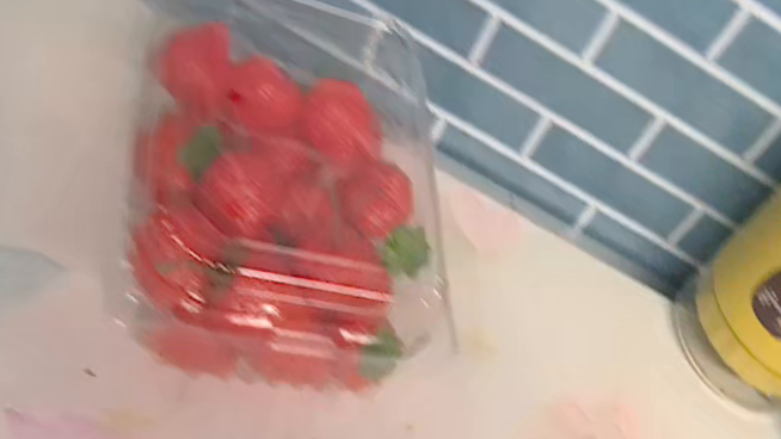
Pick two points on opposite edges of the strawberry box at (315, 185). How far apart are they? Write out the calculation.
Physical size ≈ 15.1 cm
Opposite edges: (131, 165), (435, 198)
Size in pixels = sqrt((435 - 131)^2 + (198 - 165)^2) = 306 px
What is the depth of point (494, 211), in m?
0.54
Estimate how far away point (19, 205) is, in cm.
39.0
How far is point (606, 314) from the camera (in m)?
0.54
